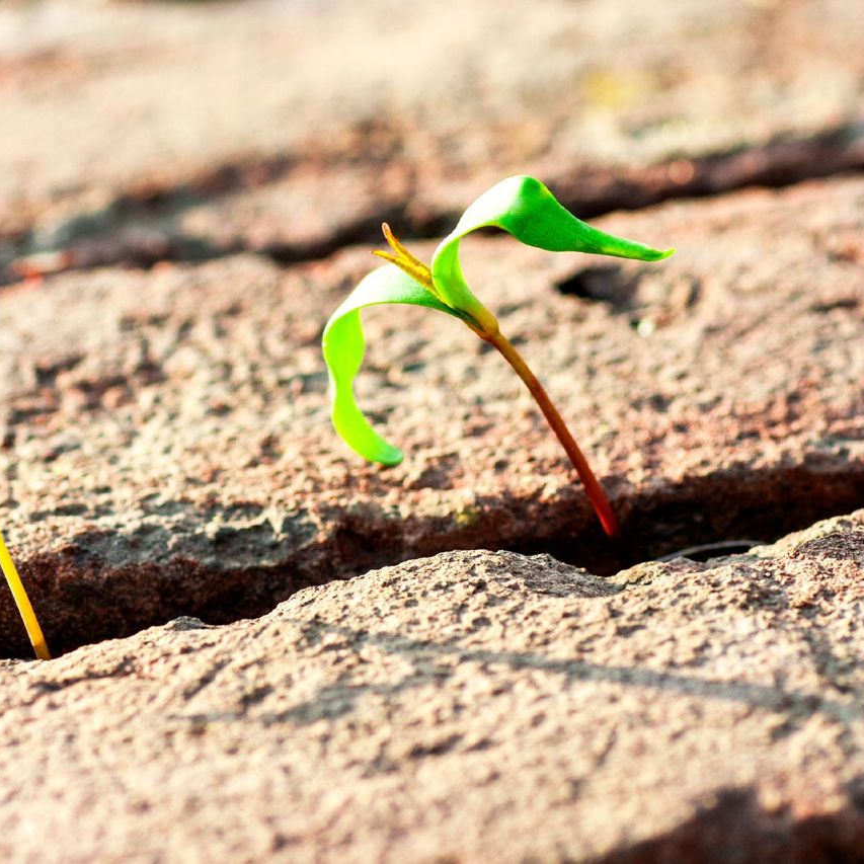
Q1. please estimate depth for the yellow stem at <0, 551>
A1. approx. 22.4 centimetres

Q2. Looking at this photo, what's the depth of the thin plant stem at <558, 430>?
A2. approx. 23.5 centimetres

